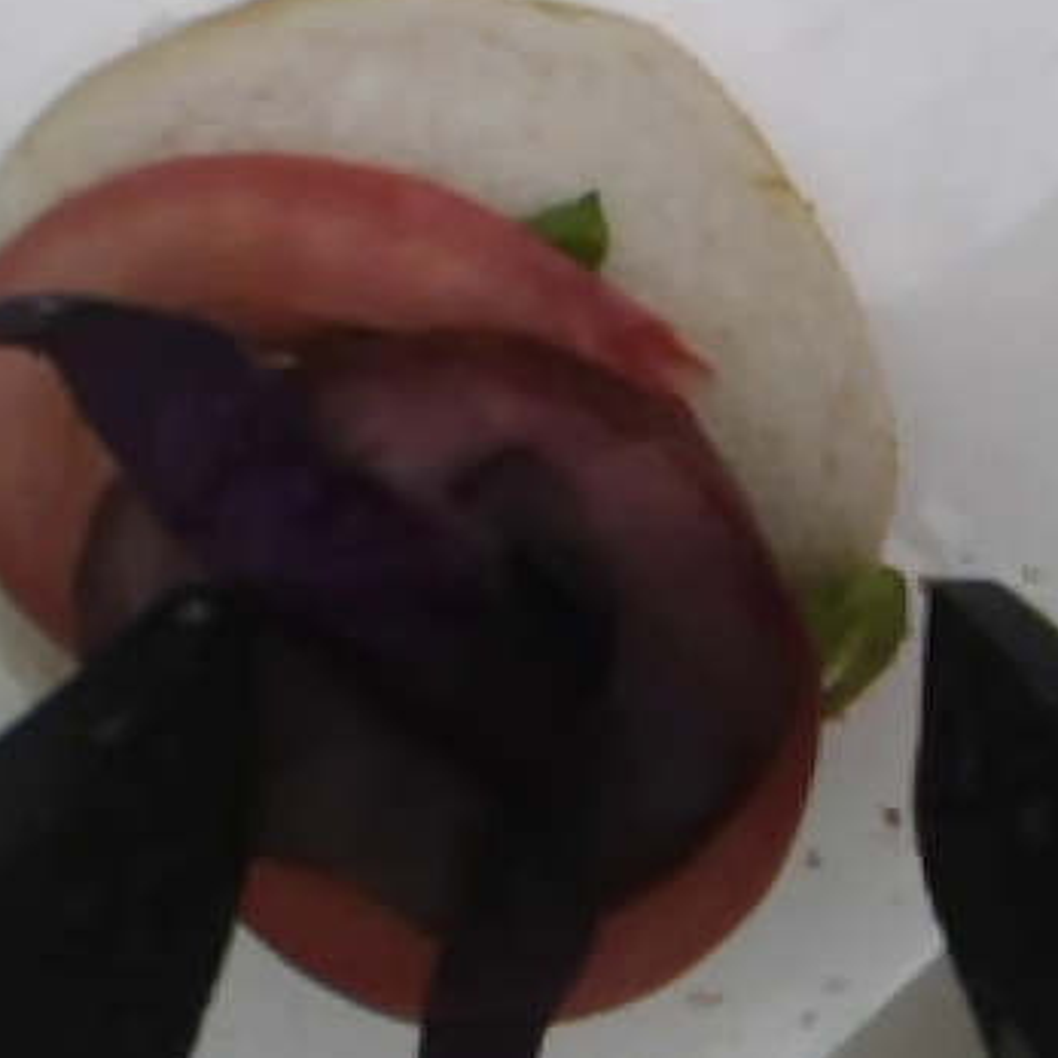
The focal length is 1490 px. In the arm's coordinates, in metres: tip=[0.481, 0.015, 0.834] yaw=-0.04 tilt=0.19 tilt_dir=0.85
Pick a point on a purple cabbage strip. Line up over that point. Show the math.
Purple cabbage strip: at (288, 522)
Spot straight below the gripper: (590, 686)
Gap right in the image ≈ -0.024 m
Gap up in the image ≈ 0.014 m
Image right, in the arm's axes = (cos(yaw), sin(yaw)) = (cos(-0.04), sin(-0.04)) = (0.999, -0.040)
Image up, in the arm's axes = (-sin(yaw), cos(yaw)) = (0.040, 0.999)
Move = gap right × image right + gap up × image up = -0.024 × (0.999, -0.040) + 0.014 × (0.040, 0.999) = (-0.023, 0.015) m
New position = tip + move = (0.481, 0.015) + (-0.023, 0.015) = (0.458, 0.030) m
Distance to move = √((-0.023)² + 0.015²) = 0.027 m
Lined up already (within 0.02 m)? 0.027 ≥ 0.02, so no
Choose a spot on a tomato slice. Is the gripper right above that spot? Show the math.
Tomato slice: at (257, 266)
Spot straight below the gripper: (590, 686)
Gap right in the image ≈ -0.026 m
Gap up in the image ≈ 0.032 m
Image right, in the arm's axes = (cos(yaw), sin(yaw)) = (cos(-0.04), sin(-0.04)) = (0.999, -0.040)
Image up, in the arm's axes = (-sin(yaw), cos(yaw)) = (0.040, 0.999)
Move = gap right × image right + gap up × image up = -0.026 × (0.999, -0.040) + 0.032 × (0.040, 0.999) = (-0.025, 0.033) m
New position = tip + move = (0.481, 0.015) + (-0.025, 0.033) = (0.456, 0.048) m
Distance to move = √((-0.025)² + 0.033²) = 0.041 m
Lined up (within 0.02 m)? 0.041 ≥ 0.02, so no
